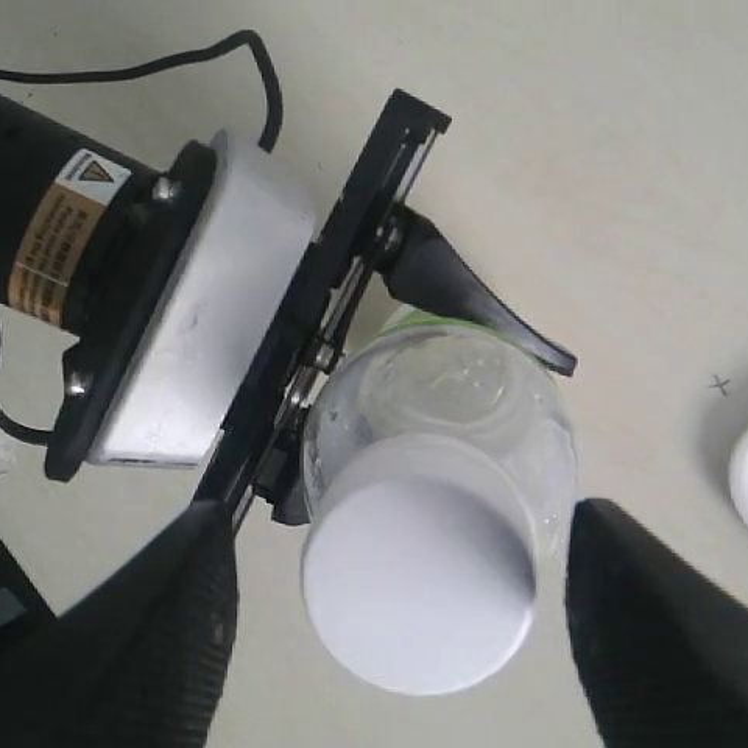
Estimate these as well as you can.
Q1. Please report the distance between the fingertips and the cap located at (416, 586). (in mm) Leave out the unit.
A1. 8

